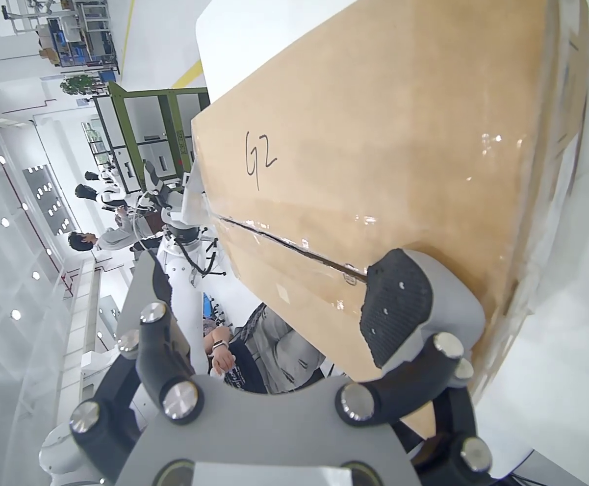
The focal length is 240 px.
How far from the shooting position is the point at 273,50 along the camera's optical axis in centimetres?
35.0

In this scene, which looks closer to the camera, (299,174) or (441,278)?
(441,278)

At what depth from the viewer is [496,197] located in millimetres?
76

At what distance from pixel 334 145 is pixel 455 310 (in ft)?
0.299

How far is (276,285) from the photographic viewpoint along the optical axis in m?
0.250

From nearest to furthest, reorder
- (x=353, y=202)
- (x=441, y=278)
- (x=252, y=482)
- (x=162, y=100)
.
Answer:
(x=252, y=482) → (x=441, y=278) → (x=353, y=202) → (x=162, y=100)

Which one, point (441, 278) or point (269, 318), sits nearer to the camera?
point (441, 278)

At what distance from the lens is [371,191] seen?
115 mm

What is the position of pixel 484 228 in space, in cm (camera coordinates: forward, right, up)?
(8.2, 6.6, 0.5)

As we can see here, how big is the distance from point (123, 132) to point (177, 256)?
1.342 m

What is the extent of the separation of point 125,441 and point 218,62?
0.625 metres

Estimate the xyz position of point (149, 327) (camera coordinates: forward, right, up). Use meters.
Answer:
(0.073, -0.047, -0.028)

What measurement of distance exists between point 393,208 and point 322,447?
9.3 centimetres

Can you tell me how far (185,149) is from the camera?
5.106 ft

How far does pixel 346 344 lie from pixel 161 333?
15.2cm

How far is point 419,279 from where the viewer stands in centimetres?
8.0

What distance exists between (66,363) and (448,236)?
8.734 m

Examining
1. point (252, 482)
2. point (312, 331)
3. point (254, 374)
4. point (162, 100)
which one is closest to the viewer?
point (252, 482)

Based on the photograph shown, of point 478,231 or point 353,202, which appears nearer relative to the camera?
point 478,231

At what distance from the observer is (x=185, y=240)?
0.451 meters

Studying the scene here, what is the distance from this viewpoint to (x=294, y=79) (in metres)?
0.124

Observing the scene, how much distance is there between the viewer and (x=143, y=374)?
0.205 feet

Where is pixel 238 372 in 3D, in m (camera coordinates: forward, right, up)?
(1.040, -0.260, -0.590)
